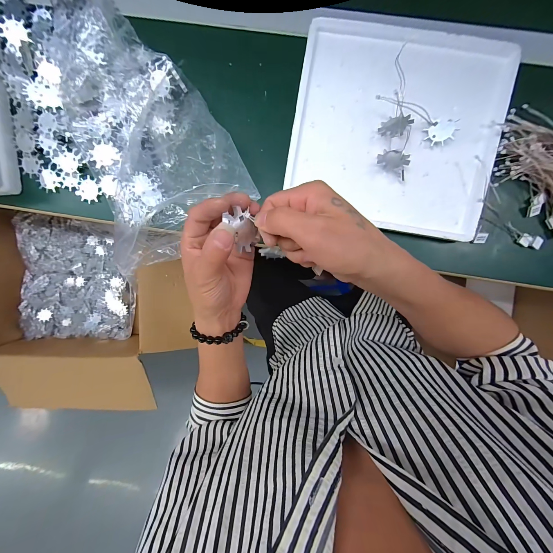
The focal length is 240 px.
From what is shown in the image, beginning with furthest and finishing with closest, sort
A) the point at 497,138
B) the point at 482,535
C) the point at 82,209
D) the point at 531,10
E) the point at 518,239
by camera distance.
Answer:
1. the point at 531,10
2. the point at 82,209
3. the point at 518,239
4. the point at 497,138
5. the point at 482,535

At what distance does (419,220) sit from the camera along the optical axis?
1.116 ft

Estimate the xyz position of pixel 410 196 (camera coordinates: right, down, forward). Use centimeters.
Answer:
(18.8, -11.3, 33.4)

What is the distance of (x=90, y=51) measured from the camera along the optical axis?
306 mm

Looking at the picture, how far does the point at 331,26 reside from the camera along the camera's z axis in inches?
12.28

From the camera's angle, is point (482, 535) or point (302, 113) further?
point (302, 113)

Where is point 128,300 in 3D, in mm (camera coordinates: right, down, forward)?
(-464, 76, 743)

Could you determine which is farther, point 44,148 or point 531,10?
point 531,10

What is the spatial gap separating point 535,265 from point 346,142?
346 mm

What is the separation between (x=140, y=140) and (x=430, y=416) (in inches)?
19.16

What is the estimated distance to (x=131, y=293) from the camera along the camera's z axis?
0.746 m

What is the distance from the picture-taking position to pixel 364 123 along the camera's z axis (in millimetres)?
327

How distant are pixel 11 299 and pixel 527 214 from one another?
121.2cm

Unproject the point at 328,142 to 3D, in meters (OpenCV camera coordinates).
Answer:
(0.074, -0.190, 0.334)

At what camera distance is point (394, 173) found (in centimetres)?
32.9

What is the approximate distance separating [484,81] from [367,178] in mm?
189

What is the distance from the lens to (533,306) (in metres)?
0.720

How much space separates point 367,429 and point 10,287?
100.3 cm

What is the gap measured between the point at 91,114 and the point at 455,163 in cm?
51.0

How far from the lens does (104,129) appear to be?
1.116ft

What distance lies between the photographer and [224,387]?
0.326m

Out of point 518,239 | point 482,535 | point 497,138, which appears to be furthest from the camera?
point 518,239
